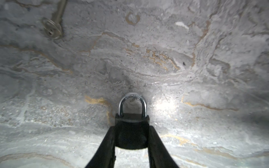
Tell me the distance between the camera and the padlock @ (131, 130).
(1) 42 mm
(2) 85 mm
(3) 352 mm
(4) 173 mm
2
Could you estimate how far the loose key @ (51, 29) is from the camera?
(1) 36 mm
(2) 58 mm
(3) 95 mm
3
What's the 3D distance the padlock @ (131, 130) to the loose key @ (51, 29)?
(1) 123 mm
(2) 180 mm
1
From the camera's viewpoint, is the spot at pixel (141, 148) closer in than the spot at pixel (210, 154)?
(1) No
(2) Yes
2
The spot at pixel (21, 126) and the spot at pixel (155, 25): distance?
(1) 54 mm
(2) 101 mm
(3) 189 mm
3
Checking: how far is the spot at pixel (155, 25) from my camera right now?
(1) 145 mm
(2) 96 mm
2
